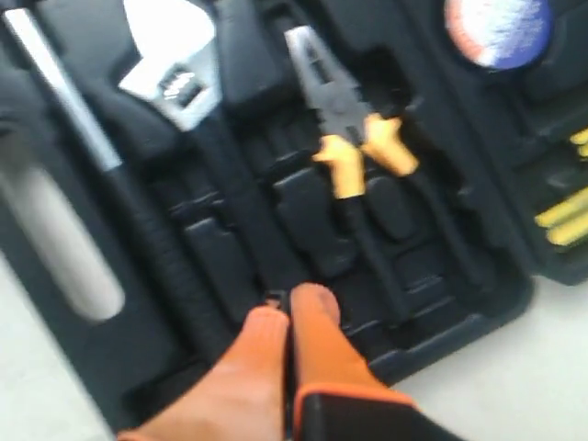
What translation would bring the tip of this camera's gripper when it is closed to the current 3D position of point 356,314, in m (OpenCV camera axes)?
(0.031, 0.023, 0.098)

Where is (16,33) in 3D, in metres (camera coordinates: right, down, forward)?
(-0.117, -0.071, 0.194)

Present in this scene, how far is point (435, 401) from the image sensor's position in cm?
24.6

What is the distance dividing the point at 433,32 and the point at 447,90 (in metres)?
0.03

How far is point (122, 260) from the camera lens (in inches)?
7.98

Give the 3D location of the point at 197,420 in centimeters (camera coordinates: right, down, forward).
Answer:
(-1.3, 3.0, 6.3)

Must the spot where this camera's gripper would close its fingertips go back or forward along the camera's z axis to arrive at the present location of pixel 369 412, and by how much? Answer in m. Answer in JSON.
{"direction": "back", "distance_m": 0.054}

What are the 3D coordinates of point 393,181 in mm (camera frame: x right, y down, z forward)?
(48, -9, 214)

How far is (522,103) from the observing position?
225mm

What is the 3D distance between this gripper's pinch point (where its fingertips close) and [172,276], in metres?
0.10

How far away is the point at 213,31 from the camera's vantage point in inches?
7.95

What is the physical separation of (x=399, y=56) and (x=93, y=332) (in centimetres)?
18.5

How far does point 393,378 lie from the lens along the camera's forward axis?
0.21 meters

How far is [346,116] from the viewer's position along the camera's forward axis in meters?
0.21

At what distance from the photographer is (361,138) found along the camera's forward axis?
8.34 inches

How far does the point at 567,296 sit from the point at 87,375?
0.25 meters

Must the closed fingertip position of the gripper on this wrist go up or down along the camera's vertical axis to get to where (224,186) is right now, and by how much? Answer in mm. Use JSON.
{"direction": "up", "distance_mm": 38}

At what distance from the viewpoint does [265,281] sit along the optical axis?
0.688 ft

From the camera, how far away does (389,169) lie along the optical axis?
0.22 meters

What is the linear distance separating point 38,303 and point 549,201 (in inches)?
9.76

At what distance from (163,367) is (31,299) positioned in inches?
2.54

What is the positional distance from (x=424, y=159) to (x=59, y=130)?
0.544 ft
